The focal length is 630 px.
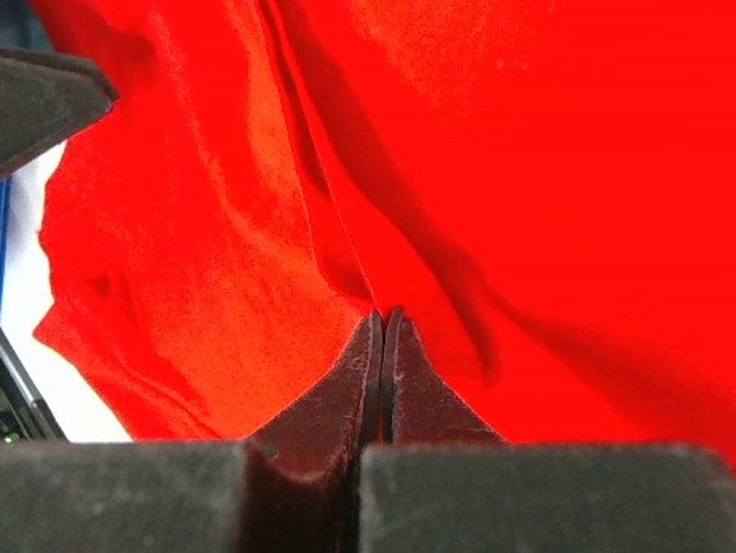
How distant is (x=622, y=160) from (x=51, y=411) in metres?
0.41

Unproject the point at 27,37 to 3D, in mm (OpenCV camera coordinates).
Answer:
(-154, -109, 289)

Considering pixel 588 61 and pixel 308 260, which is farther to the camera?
pixel 308 260

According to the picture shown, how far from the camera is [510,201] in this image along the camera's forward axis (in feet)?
0.51

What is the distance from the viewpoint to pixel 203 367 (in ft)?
0.86

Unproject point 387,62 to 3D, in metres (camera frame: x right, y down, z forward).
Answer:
(0.006, -0.059, 0.170)

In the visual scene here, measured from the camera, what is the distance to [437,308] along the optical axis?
6.82 inches

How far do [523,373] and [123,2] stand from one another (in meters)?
0.20

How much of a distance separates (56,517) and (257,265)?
19.4 cm

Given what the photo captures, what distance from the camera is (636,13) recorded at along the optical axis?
0.12 metres

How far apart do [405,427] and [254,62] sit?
0.516 ft

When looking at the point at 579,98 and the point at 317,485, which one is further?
the point at 579,98

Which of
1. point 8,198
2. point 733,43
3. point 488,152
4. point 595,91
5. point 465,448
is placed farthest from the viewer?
point 8,198

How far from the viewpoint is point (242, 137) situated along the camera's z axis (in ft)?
0.71

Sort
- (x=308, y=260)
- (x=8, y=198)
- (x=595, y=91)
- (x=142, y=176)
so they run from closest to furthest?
(x=595, y=91) < (x=308, y=260) < (x=142, y=176) < (x=8, y=198)

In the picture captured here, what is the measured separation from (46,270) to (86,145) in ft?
0.39

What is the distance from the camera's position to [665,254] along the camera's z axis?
0.432 feet

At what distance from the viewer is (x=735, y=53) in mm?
111

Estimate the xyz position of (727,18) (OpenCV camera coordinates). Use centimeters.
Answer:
(6.8, -4.9, 11.0)

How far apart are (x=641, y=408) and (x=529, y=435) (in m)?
0.03

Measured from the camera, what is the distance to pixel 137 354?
0.953 feet

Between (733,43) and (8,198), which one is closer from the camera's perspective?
(733,43)

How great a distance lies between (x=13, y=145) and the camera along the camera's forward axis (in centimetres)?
19.1
